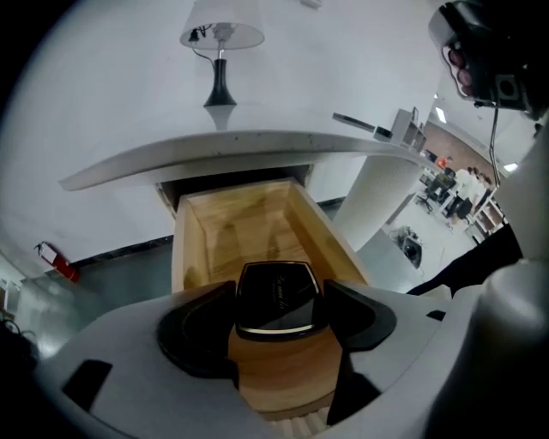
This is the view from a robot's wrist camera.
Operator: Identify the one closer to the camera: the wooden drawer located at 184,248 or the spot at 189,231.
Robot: The wooden drawer located at 184,248.
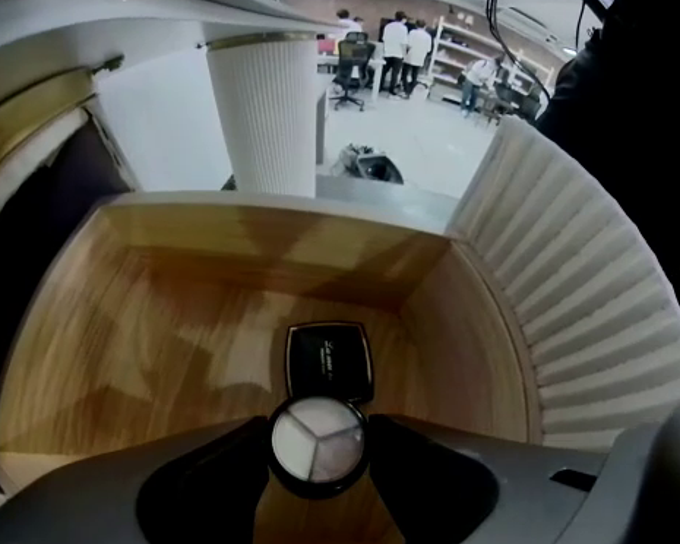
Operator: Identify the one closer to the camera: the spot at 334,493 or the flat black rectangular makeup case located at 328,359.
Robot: The spot at 334,493.
